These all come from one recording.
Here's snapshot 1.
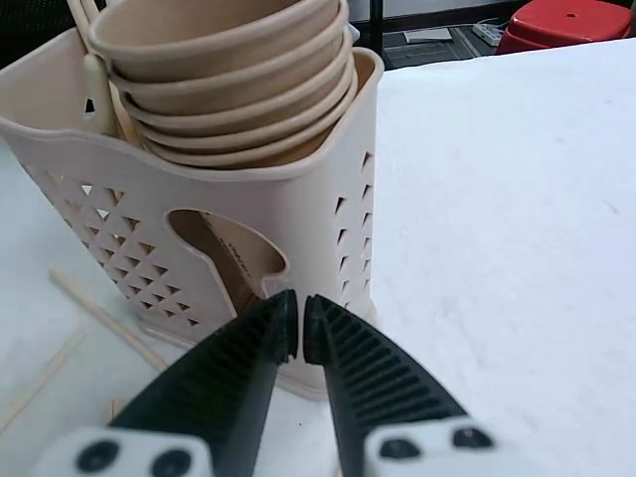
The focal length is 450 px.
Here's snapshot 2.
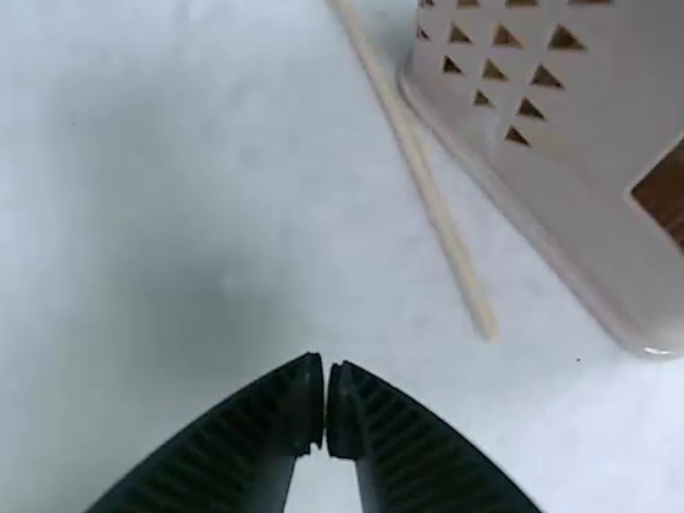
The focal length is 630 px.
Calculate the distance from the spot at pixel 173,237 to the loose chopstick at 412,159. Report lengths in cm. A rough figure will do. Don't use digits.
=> Nine centimetres.
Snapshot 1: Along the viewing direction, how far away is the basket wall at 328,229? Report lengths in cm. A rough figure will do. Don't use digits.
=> Fifteen centimetres.
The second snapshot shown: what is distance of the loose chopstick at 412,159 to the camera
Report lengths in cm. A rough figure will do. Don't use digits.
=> Twenty-three centimetres.
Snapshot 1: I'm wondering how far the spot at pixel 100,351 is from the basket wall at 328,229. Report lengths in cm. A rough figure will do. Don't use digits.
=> Twenty centimetres.
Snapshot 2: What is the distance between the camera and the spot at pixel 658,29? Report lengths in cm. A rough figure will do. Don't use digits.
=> Twelve centimetres.
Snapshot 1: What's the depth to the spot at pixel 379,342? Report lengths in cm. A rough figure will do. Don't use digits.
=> Twelve centimetres.
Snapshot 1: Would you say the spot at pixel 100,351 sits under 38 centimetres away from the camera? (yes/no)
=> Yes.
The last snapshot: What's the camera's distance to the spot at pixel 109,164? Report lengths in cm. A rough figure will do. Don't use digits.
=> Twenty-three centimetres.
